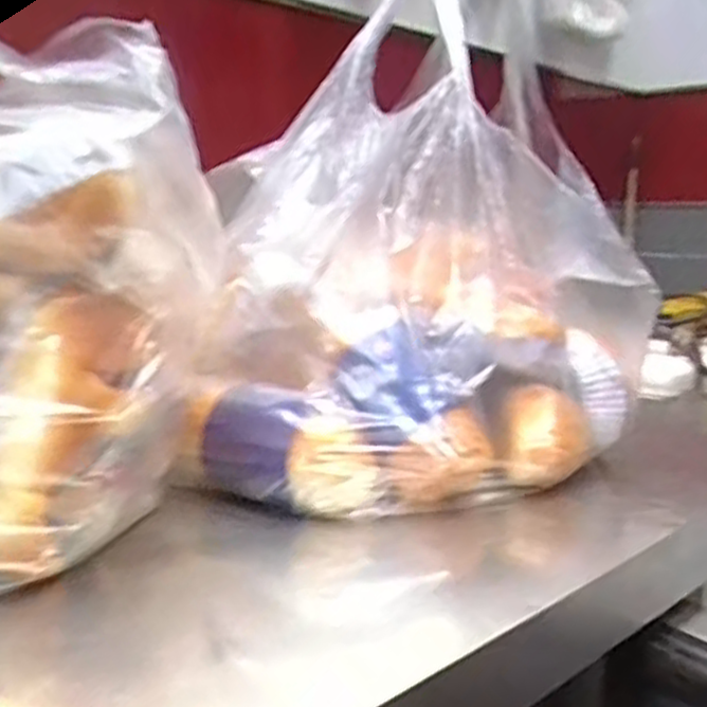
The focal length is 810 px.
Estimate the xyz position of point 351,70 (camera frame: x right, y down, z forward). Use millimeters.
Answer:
(-1, -196, 573)

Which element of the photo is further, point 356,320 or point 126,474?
point 356,320

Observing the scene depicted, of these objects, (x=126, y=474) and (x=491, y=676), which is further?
(x=491, y=676)

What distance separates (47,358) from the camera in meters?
0.36

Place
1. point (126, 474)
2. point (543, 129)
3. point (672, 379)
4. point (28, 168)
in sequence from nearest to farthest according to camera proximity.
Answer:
point (28, 168), point (126, 474), point (543, 129), point (672, 379)

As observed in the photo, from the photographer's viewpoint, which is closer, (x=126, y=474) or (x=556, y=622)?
(x=126, y=474)

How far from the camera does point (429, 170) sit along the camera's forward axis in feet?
1.66

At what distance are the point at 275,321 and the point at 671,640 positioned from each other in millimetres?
312

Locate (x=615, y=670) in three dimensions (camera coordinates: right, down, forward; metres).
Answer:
(0.164, 0.198, 0.500)

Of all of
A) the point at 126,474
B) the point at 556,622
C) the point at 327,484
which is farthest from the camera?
the point at 556,622

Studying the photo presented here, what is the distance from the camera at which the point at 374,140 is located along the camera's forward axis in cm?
54.1

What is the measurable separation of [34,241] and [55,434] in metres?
0.08

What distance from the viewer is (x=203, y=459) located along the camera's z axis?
0.49m

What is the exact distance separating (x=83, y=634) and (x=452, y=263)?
0.952 feet

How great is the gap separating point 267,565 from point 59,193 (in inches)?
9.79

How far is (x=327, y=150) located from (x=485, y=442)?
0.731 ft

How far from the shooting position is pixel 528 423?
1.715ft

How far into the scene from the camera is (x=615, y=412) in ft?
1.83

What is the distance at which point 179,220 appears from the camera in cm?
39.8

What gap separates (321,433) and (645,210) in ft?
5.67

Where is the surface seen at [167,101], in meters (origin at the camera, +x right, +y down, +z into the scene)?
(-0.083, -0.113, 0.370)

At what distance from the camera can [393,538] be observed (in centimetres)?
47.7

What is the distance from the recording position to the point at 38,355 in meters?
0.36
